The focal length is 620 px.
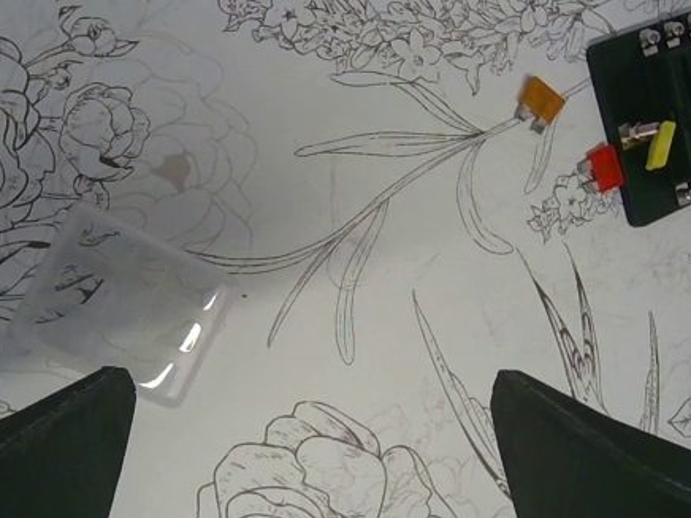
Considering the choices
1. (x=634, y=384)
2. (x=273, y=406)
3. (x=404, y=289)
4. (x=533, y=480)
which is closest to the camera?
(x=533, y=480)

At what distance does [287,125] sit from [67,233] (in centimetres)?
8.8

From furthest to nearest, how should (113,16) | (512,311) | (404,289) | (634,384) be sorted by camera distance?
(634,384) → (512,311) → (404,289) → (113,16)

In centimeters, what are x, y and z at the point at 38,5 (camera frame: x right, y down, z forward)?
(-10.0, -8.2, 20.2)

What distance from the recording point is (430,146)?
0.258 metres

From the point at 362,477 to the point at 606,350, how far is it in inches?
5.25

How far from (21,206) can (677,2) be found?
30.3 cm

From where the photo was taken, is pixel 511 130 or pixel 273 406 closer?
pixel 273 406

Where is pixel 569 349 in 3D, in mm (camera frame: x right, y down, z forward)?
(103, 42, 286)

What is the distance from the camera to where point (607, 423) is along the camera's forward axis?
0.105 metres

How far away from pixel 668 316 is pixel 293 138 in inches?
8.11

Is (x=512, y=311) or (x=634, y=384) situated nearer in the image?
(x=512, y=311)

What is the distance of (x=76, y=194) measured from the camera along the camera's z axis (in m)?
0.206

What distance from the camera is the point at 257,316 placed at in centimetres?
23.0

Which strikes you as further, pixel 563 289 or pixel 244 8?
pixel 563 289

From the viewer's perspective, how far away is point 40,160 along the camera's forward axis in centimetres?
20.2

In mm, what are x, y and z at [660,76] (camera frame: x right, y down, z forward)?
(137, -79, 283)

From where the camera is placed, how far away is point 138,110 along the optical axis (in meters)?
0.214

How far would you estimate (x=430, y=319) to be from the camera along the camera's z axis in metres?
0.258

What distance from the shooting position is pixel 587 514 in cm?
9.7

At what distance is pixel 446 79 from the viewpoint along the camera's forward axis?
260 millimetres

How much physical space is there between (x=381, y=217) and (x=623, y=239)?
12.6 centimetres

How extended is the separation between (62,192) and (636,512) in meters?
0.190
